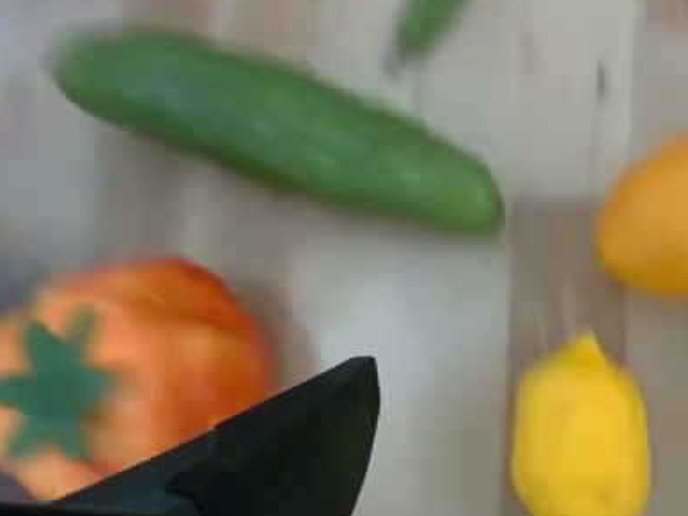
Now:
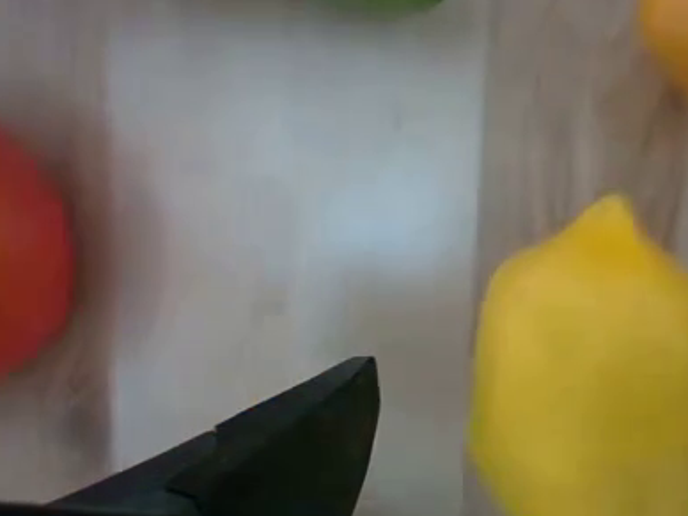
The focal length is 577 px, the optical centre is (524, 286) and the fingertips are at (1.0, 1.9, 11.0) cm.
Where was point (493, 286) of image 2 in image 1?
[524, 382]
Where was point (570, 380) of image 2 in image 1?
[567, 435]
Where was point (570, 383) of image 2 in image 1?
[568, 436]
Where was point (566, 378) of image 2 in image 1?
[565, 433]
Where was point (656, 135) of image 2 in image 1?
[609, 301]
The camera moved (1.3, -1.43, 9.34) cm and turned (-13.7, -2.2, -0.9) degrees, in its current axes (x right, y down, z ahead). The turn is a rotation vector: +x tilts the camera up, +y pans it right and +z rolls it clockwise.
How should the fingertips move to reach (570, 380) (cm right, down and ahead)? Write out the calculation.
Match in image 1: (567, 435)
Lens distortion: small
Corrected for the turn = (567, 435) rotated by (13.7, 2.2, 0.9) degrees = (587, 295)
Disparity in y = 295 - 380 = -85 px
Pixels from centre = 295 - 286 = 9 px
Depth = (focal length * move down - pixels from centre * move ahead) / disparity = (577 * (-1.43) - 9 * 9.34) / (-85) = (-825.11 - 84.06) / (-85) = -909.17 / (-85) = 10.7 cm
Right of the camera = (x - centre x) * depth / focal length = (570 - 524) * 10.7 / 577 = 0.9 cm
Down from the camera = (y - centre y) * depth / focal length = (380 - 286) * 10.7 / 577 = 1.7 cm
Offset = (right, down, depth) - fingertips = (0.9, 1.7, 10.7) - (1.0, 1.9, 11.0) = (-0.1, -0.2, -0.3) cm
Between the fingers? yes
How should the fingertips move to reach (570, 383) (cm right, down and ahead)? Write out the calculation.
Match in image 1: (568, 436)
Lens distortion: small
Corrected for the turn = (568, 436) rotated by (13.7, 2.2, 0.9) degrees = (587, 296)
Disparity in y = 296 - 383 = -87 px
Pixels from centre = 296 - 286 = 10 px
Depth = (focal length * move down - pixels from centre * move ahead) / disparity = (577 * (-1.43) - 10 * 9.34) / (-87) = (-825.11 - 93.4) / (-87) = -918.51 / (-87) = 10.6 cm
Right of the camera = (x - centre x) * depth / focal length = (570 - 524) * 10.6 / 577 = 0.8 cm
Down from the camera = (y - centre y) * depth / focal length = (383 - 286) * 10.6 / 577 = 1.8 cm
Offset = (right, down, depth) - fingertips = (0.8, 1.8, 10.6) - (1.0, 1.9, 11.0) = (-0.2, -0.1, -0.4) cm
Between the fingers? yes
